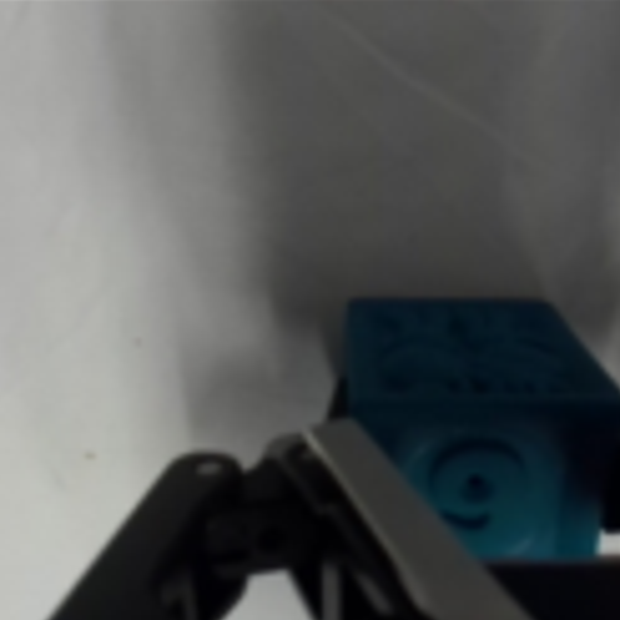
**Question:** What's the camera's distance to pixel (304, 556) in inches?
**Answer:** 4.0

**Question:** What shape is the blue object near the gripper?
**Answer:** Cube

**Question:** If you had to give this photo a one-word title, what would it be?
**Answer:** Grasp

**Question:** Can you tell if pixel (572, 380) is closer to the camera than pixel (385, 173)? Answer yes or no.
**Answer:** Yes

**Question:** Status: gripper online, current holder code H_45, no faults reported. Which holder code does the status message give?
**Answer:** H_45

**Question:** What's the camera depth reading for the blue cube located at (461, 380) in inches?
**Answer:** 4.8

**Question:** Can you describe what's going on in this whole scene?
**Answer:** A black and grey robotic gripper is at the bottom of the view, with a teal-blue block that has carved patterns on its faces at its fingers. Behind them is a plain pale surface with soft, dark shadows across it. The picture is a little blurry.

